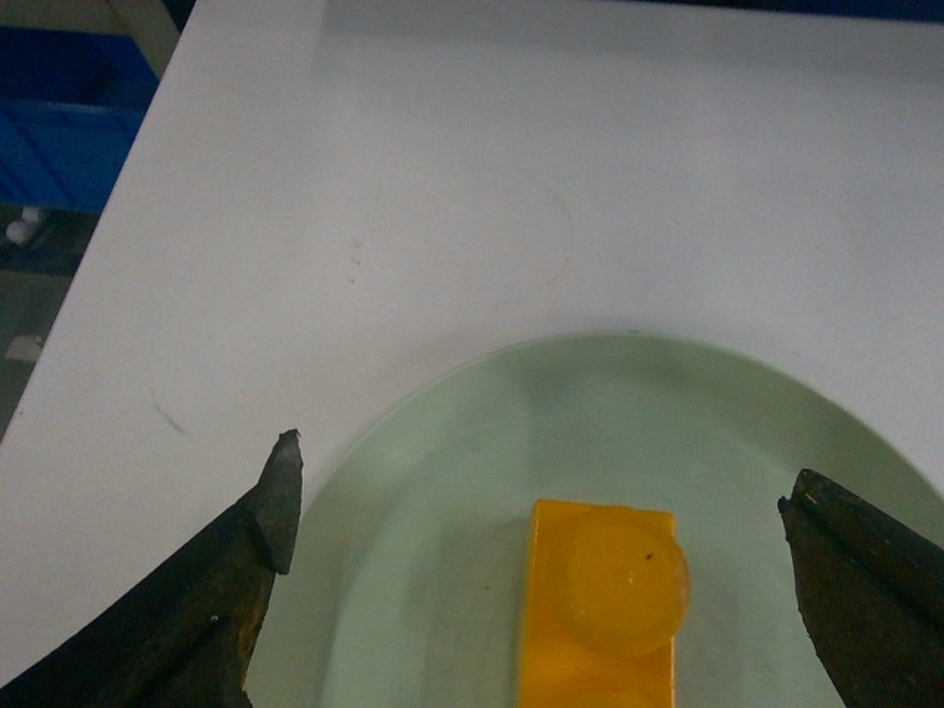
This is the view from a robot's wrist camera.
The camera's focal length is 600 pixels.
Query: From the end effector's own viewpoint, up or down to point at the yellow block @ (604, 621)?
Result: down
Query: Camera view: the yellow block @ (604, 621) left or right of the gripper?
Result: right
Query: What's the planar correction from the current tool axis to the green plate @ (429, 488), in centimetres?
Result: 2.3 cm to the left; 4.1 cm down
